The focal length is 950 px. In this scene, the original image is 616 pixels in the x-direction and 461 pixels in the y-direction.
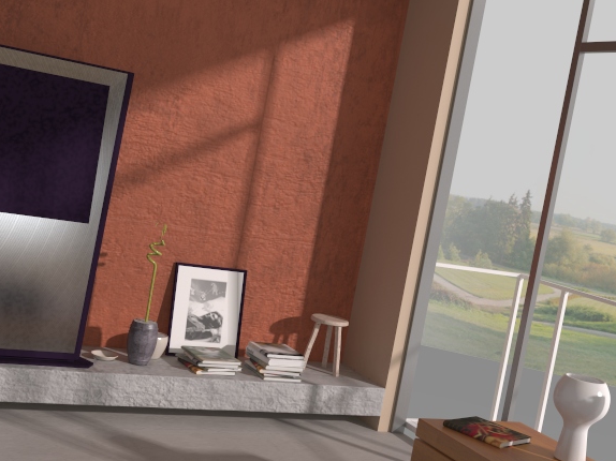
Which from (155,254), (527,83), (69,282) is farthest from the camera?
(527,83)

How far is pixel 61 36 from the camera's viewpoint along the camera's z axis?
528 centimetres

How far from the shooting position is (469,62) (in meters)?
5.73

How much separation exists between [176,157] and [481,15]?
79.7 inches

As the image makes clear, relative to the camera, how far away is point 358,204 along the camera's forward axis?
246 inches

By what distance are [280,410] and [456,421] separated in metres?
1.73

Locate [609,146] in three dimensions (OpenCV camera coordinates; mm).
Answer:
(6936, -1941, 21629)

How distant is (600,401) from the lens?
146 inches

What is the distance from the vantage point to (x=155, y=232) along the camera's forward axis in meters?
5.67

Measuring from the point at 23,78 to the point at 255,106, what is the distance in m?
1.49

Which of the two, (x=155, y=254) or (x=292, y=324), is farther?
(x=292, y=324)

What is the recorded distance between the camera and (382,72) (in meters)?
6.17

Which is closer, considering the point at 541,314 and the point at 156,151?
the point at 156,151

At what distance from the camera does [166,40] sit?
5.53 m

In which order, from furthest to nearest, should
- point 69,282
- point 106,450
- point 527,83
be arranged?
point 527,83, point 69,282, point 106,450

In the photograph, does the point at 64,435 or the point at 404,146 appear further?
the point at 404,146

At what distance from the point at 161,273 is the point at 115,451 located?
1.32 m

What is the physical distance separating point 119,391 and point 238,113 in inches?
71.0

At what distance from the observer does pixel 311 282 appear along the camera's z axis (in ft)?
20.3

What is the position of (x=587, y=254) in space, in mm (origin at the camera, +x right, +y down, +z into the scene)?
(6481, 560, 21817)

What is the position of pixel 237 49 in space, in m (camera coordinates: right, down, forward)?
(-0.42, -1.09, 5.72)

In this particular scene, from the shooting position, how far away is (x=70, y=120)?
4957 mm

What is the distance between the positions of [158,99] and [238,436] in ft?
6.51
